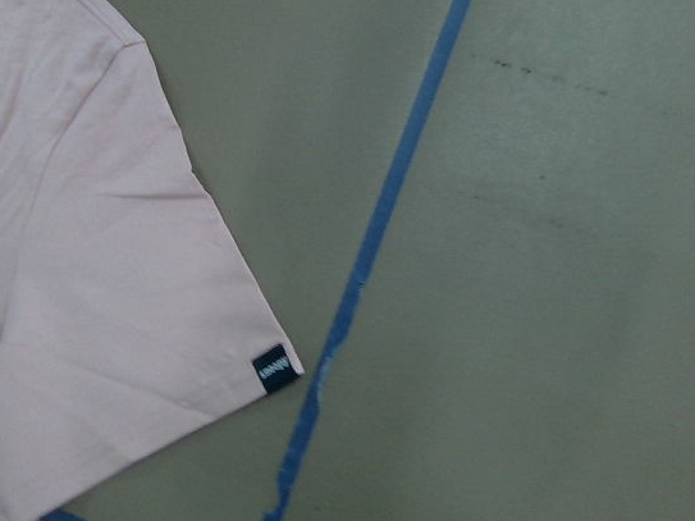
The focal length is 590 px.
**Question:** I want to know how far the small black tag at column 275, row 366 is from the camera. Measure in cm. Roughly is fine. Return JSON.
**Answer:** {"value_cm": 32}

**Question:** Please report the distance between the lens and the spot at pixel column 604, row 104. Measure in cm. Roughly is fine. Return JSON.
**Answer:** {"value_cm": 33}

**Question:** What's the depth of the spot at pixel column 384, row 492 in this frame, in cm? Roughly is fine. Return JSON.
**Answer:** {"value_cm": 31}

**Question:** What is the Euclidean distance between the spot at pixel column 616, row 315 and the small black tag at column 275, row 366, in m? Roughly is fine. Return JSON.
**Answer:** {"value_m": 0.18}

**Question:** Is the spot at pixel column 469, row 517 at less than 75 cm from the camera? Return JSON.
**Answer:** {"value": true}

